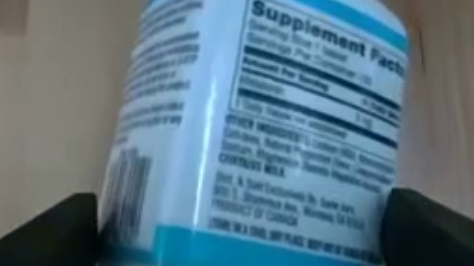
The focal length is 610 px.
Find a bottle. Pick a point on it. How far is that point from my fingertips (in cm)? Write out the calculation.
Where the fingertips would meet: at (251, 219), depth ≈ 10.9 cm
Bottle: at (246, 188), depth ≈ 9.4 cm
Forward = object depth - fingertip depth = 9.4 - 10.9 = -1.5 cm
Right of the fingertips ≈ -0.2 cm
Down from the fingertips ≈ -0.7 cm
Straight-line distance = √(forward² + right² + down²) = √((-1.5)² + (-0.2)² + (-0.7)²) = 1.7 cm
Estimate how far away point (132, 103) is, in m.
0.11
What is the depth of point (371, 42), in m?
0.11
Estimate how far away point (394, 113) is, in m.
0.11
